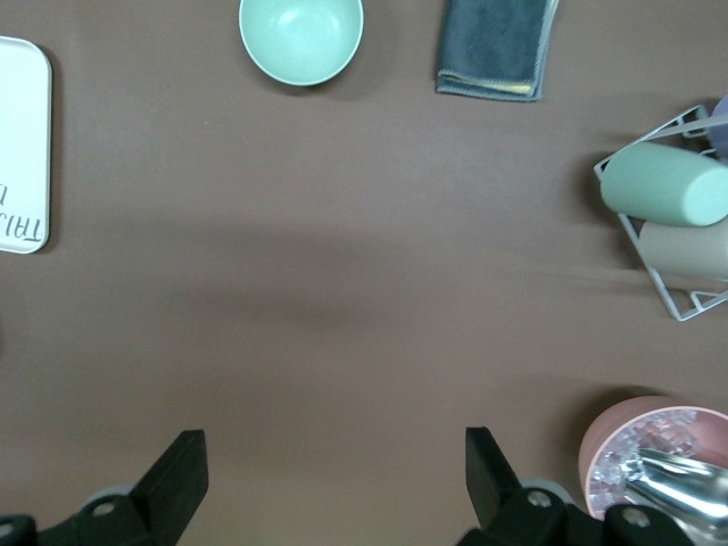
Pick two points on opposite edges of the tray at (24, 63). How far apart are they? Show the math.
Physical size ≈ 26.4 cm
Edge pixels: (25, 41), (25, 253)
Size in pixels = 253 - 41 = 212 px
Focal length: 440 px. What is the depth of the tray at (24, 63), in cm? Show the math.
Distance = focal length * physical size / size in pixels = 440 * 26.4 / 212 = 54.8 cm
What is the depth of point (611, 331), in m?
0.56
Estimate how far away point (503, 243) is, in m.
0.55
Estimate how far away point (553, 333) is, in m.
0.57
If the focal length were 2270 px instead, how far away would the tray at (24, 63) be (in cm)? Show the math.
Distance = focal length * physical size / size in pixels = 2270 * 26.4 / 212 = 282.7 cm
